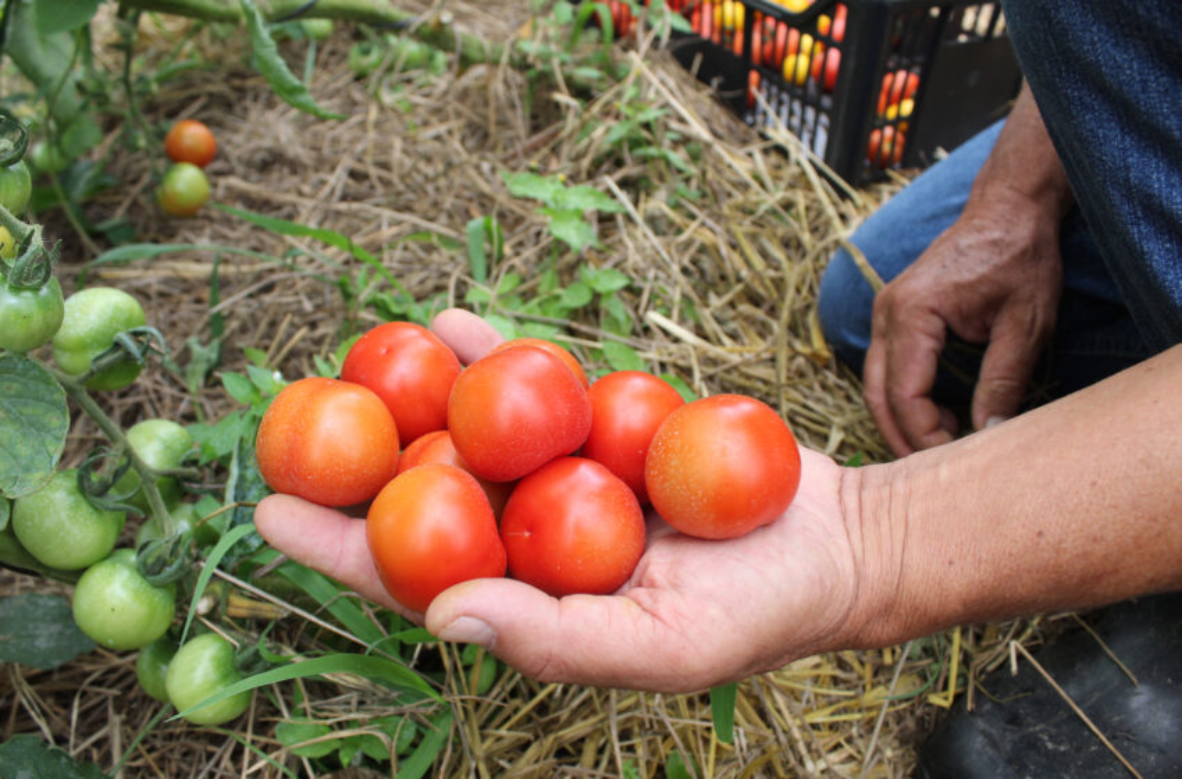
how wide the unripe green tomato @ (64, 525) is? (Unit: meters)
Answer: 0.035m
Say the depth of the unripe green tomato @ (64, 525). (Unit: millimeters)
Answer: The camera is 348mm from the unripe green tomato @ (64, 525).
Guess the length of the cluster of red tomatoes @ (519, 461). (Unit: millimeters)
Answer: Approximately 176mm.
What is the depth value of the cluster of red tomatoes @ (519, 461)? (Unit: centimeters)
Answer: It's about 34.8cm away.
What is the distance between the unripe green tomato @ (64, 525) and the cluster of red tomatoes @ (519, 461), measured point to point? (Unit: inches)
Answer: ~5.9in
